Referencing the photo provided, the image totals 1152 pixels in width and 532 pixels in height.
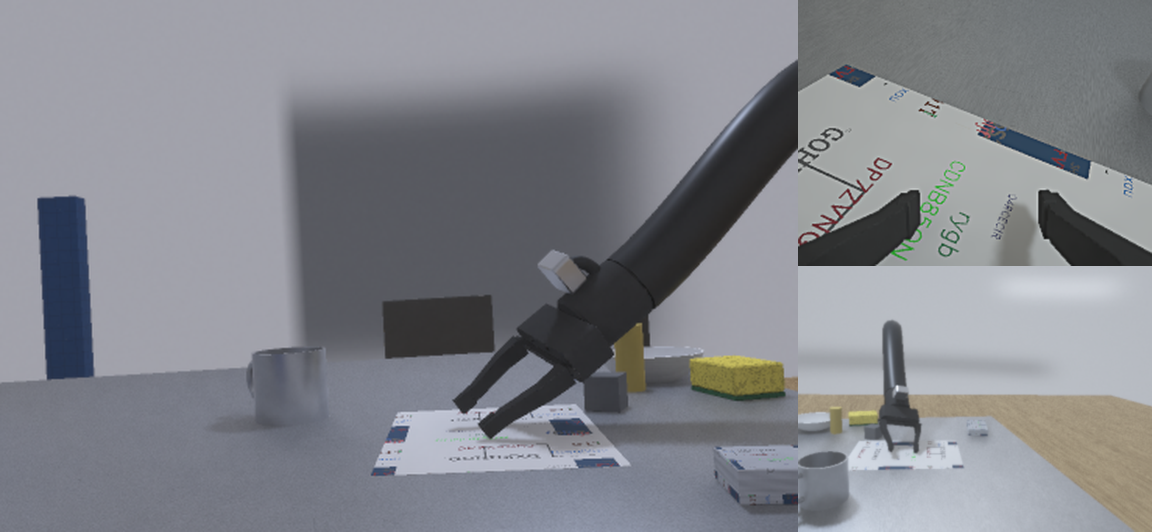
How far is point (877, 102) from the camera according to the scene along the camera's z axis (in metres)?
0.230

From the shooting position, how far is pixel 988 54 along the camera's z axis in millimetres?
312

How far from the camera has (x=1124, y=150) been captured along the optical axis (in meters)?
0.231

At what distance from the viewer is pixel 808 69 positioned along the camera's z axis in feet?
0.810

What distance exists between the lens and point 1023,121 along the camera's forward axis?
0.782 ft

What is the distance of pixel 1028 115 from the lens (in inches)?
9.64

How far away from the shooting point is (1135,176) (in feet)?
0.690

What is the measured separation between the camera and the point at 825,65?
0.834 ft

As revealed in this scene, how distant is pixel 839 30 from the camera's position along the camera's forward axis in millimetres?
300
